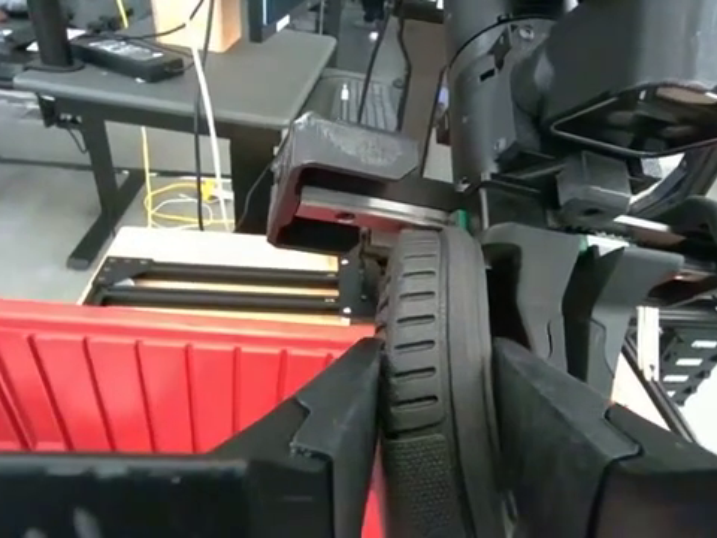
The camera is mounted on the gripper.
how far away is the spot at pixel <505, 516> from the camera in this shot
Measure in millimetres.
87 mm.
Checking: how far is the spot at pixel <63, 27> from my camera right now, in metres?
0.846 m.
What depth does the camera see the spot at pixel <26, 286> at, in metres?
1.685 m.
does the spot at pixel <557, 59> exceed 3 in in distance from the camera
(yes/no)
Yes.
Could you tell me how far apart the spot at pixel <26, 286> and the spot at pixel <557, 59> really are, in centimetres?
193.9 cm.
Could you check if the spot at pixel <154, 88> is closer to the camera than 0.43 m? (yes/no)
No.
